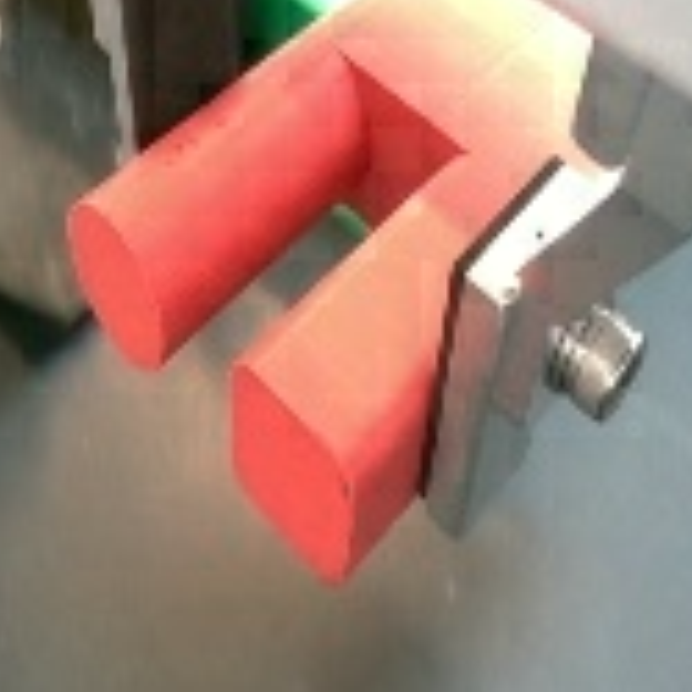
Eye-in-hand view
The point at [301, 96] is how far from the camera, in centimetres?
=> 15.6 centimetres
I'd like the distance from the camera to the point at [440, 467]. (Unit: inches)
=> 5.0 inches
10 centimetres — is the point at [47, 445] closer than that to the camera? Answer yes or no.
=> no
